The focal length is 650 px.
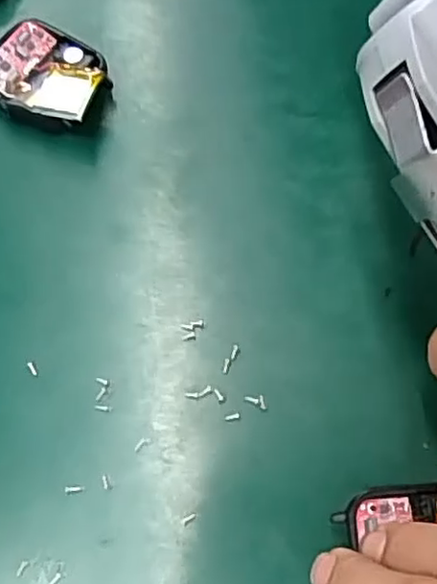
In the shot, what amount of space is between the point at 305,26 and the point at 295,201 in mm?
80

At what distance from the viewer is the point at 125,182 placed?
236mm

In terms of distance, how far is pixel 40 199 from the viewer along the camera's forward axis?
0.235 metres

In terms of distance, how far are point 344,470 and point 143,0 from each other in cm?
20.6

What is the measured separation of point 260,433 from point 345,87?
137 millimetres

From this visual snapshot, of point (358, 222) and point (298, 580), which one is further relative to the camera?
point (358, 222)

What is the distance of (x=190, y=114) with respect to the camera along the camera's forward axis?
0.813 feet

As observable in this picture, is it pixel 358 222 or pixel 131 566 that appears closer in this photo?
pixel 131 566

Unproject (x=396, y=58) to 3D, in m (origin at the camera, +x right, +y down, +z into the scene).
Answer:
(0.040, -0.052, 0.150)

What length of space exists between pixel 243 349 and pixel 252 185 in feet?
0.210

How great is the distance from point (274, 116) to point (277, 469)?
0.431 feet

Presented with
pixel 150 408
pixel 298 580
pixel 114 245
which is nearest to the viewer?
pixel 298 580

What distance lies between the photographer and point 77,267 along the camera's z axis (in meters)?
0.222

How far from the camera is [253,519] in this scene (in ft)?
0.597

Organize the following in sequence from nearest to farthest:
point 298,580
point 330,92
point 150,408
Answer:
point 298,580 → point 150,408 → point 330,92

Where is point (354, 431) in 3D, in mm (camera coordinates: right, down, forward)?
(40, 42, 194)

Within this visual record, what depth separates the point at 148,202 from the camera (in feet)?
0.759

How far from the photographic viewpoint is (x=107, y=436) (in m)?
0.192

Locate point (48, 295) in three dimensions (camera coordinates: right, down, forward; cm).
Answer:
(-5.7, 0.1, 21.6)

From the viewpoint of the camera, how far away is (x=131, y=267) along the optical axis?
0.221 meters

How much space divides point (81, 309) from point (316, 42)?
0.141m

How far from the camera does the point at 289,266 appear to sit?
0.727 ft
